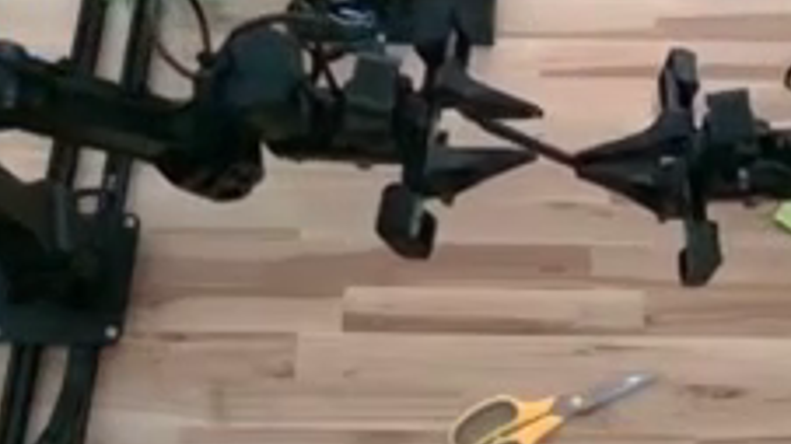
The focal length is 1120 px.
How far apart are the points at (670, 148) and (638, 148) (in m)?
0.031
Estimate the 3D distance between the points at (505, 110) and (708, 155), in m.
0.156
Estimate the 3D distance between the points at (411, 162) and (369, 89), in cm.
6.8
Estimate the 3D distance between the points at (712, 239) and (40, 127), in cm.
46.6
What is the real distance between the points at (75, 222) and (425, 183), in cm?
34.0
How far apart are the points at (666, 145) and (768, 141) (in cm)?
7.7
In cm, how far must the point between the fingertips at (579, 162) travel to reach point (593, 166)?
1.3
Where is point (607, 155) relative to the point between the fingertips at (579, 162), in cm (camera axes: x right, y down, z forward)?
2.1, -0.5, -0.3
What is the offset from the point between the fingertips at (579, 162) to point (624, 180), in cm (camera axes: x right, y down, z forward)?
3.4, 1.3, -0.6
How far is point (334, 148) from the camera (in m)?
0.828
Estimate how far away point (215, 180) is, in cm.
83.1
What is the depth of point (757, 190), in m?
0.850
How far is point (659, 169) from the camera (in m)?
0.836
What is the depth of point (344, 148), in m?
0.826
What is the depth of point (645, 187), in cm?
85.9
